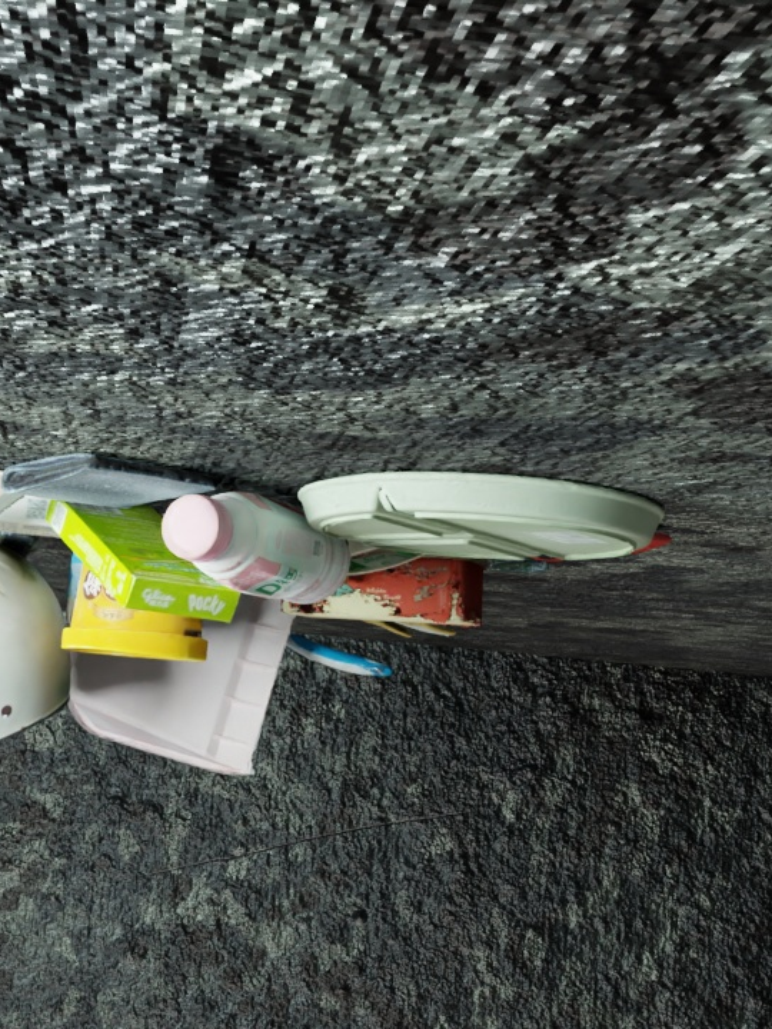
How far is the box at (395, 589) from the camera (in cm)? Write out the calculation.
Opposite edges: (282, 606), (482, 606)
Real size: about 17.5 cm
Size in pixels = 482 - 282 = 200 px
Focal length: about 1310 px
Depth = focal length * real size / size in pixels = 1310 * 17.5 / 200 = 114.6 cm
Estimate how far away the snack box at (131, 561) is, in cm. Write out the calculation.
Opposite edges: (50, 501), (232, 619)
Real size: about 15.2 cm
Size in pixels = sqrt((232 - 50)^2 + (619 - 501)^2) = 217 px
Depth = focal length * real size / size in pixels = 1310 * 15.2 / 217 = 91.8 cm
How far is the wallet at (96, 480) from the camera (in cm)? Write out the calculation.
Opposite edges: (20, 464), (210, 492)
Real size: about 12.3 cm
Size in pixels = sqrt((210 - 20)^2 + (492 - 464)^2) = 192 px
Depth = focal length * real size / size in pixels = 1310 * 12.3 / 192 = 83.9 cm
